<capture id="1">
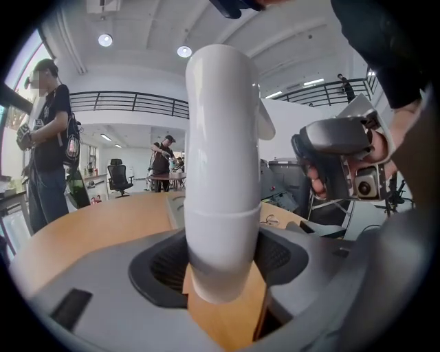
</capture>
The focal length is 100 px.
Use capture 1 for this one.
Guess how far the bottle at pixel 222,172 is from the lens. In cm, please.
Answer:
That's 11 centimeters.
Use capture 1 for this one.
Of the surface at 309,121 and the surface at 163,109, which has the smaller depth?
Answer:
That would be the surface at 309,121.
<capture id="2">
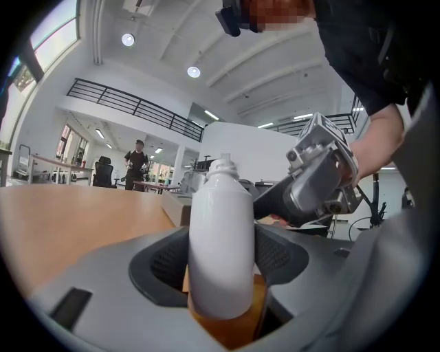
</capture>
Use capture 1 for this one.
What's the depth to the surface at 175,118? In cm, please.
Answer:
I'd say 477 centimeters.
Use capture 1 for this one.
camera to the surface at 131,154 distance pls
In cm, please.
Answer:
Around 803 centimeters.
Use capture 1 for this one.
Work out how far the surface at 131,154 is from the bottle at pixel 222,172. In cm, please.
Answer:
Roughly 1166 centimeters.
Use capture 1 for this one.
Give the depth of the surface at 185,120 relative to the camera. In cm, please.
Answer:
510 centimeters from the camera.
